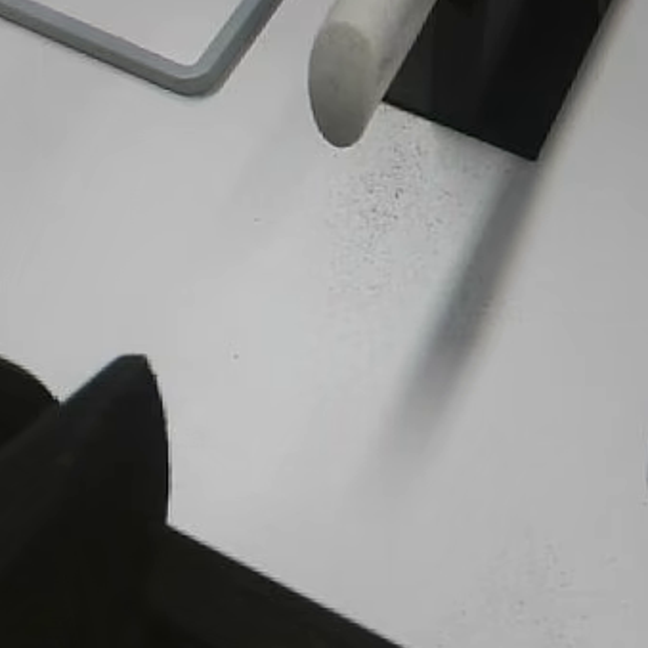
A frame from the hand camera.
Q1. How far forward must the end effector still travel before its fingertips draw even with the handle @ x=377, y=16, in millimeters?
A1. 128 mm.

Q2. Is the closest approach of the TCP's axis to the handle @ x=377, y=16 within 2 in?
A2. Yes.

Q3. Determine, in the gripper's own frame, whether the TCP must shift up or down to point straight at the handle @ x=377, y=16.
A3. Up.

